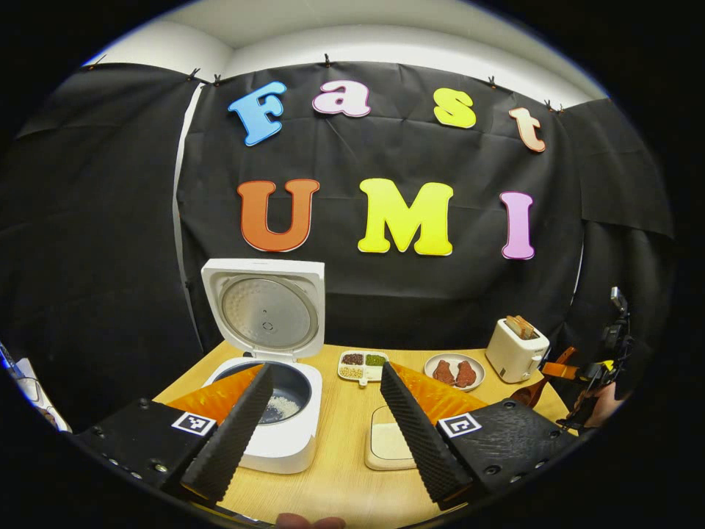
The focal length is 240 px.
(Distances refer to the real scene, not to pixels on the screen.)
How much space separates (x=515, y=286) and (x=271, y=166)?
1057 mm

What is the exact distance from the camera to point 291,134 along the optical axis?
718 mm

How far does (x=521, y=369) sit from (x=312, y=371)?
1.793 feet

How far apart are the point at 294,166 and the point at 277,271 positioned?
57.5 cm

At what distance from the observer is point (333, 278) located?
2.587 ft

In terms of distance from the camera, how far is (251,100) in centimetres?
66.0

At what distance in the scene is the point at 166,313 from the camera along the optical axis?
69.1 cm

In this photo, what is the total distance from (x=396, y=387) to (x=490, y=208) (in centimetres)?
81.8

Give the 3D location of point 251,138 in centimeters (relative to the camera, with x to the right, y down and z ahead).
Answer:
(-37.4, -55.0, 71.2)

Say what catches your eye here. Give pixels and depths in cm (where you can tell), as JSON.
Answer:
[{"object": "wooden spoon", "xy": [529, 393]}, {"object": "white rice cooker", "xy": [267, 433], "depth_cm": 23.0}]

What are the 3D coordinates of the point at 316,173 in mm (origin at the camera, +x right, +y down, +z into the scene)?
(-119, -360, 748)

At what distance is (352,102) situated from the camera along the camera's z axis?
66.6cm

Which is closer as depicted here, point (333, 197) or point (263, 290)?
point (263, 290)

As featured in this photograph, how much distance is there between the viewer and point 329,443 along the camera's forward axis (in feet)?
1.082

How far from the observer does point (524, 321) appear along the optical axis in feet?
1.759

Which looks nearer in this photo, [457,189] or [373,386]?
[373,386]

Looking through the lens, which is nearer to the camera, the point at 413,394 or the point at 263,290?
the point at 413,394

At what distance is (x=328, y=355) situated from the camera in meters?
0.674
